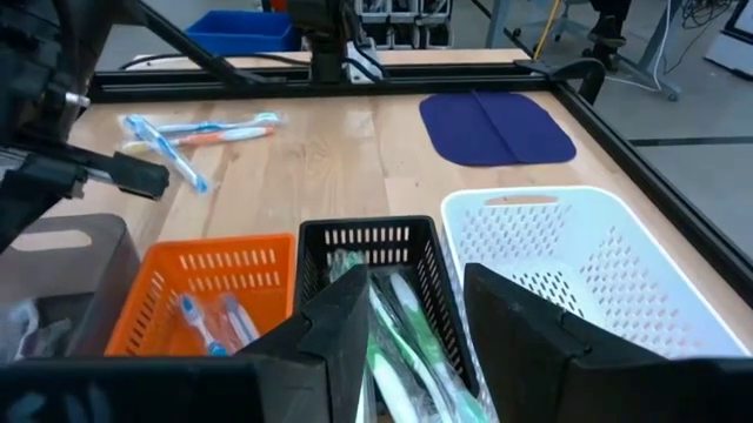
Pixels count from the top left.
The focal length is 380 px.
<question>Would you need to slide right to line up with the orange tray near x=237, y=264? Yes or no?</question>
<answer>No</answer>
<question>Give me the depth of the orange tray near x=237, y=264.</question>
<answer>Estimated at 12.2 inches.</answer>
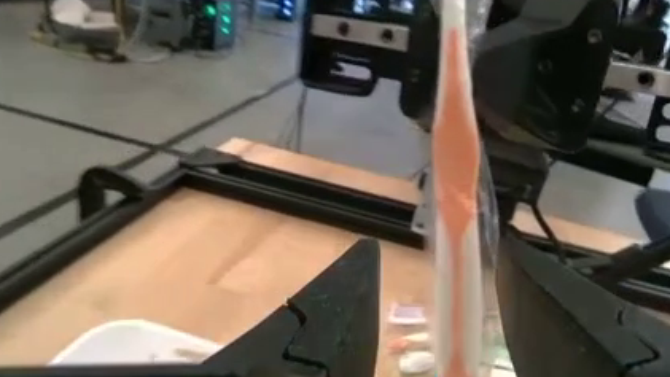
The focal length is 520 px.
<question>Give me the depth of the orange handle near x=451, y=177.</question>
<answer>Estimated at 5.1 inches.</answer>
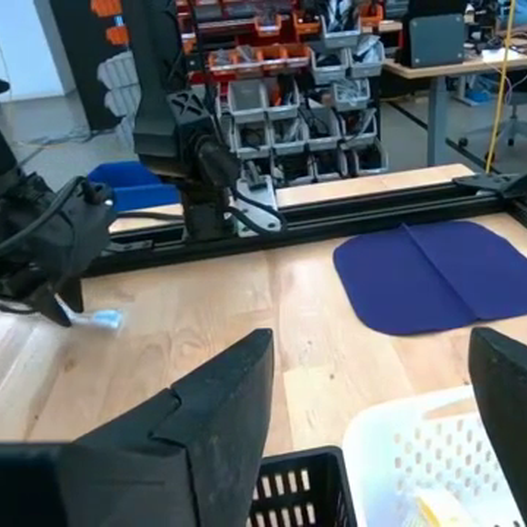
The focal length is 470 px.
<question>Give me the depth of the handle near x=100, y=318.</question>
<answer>Estimated at 18.1 inches.</answer>
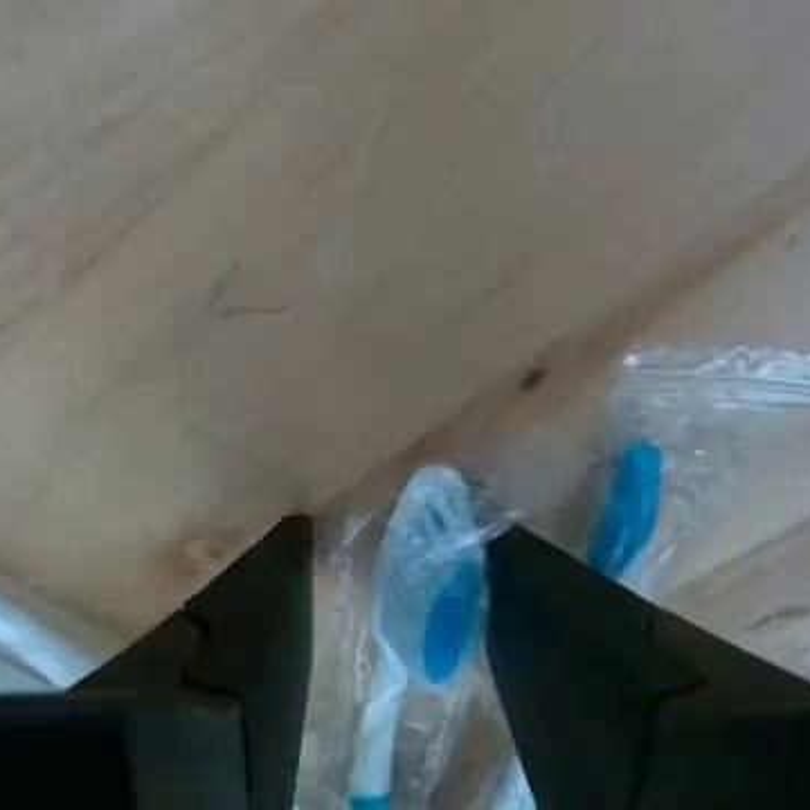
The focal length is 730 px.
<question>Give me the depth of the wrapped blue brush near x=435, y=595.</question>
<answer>Estimated at 4.2 inches.</answer>
